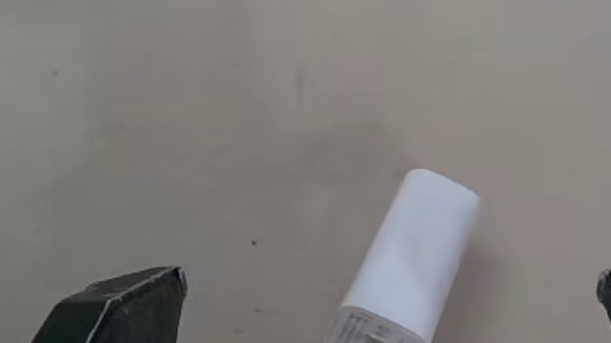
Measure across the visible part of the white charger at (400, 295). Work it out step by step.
True size ≈ 1.7 cm
Edges: (358, 274), (440, 315)
Size in pixels = √((440 − 358)² + (315 − 274)²) = 92 px
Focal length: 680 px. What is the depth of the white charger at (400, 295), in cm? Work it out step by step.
Depth = focal length × true size ÷ size in pixels = 680 × 1.7 ÷ 92 = 12.6 cm
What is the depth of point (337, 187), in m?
0.163
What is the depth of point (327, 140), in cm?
17.0
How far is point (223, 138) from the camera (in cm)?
16.5
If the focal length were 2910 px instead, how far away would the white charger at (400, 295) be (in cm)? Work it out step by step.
Depth = focal length × true size ÷ size in pixels = 2910 × 1.7 ÷ 92 = 53.8 cm
